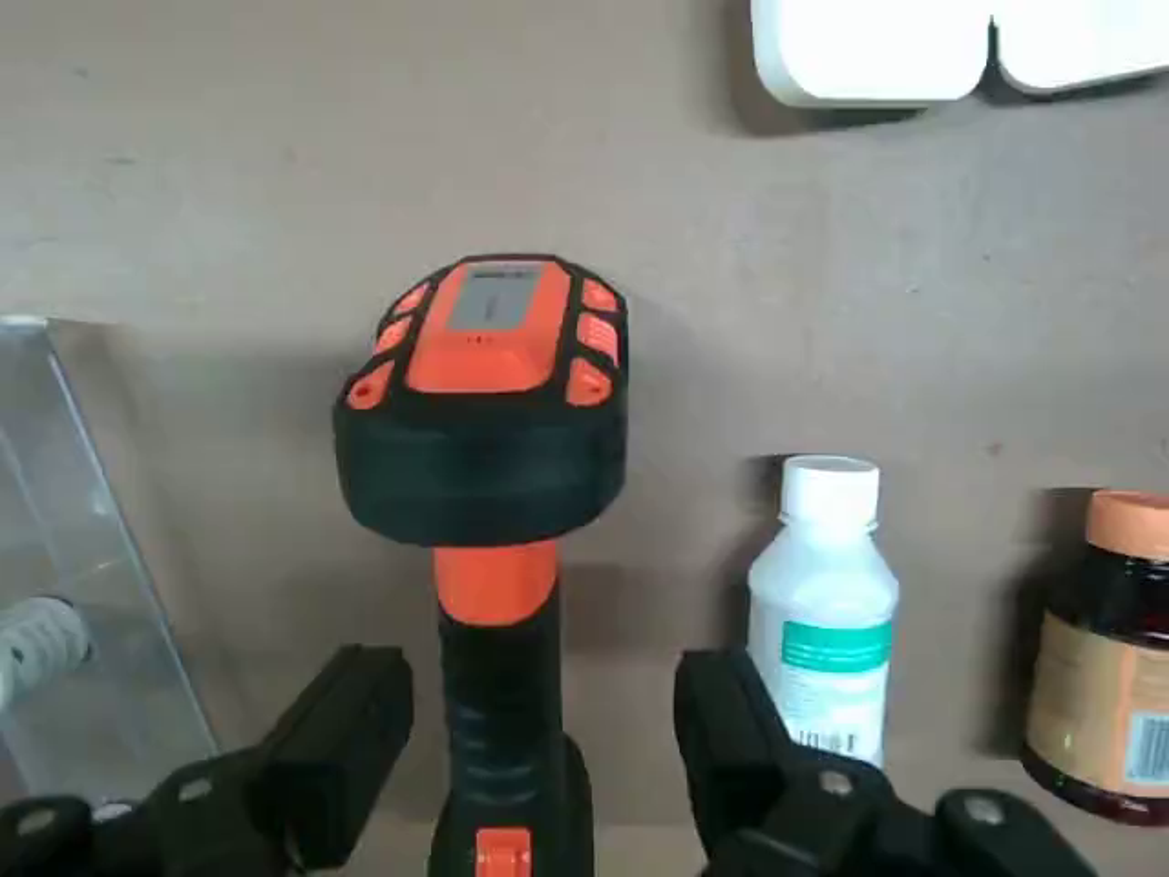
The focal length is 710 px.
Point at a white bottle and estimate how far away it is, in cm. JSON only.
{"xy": [830, 612], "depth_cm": 20.6}
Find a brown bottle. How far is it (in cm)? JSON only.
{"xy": [1102, 676], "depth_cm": 21.5}
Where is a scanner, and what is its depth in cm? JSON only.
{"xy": [484, 485], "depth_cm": 14.4}
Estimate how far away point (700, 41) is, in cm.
21.7
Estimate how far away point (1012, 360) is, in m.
0.23
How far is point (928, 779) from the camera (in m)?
0.26
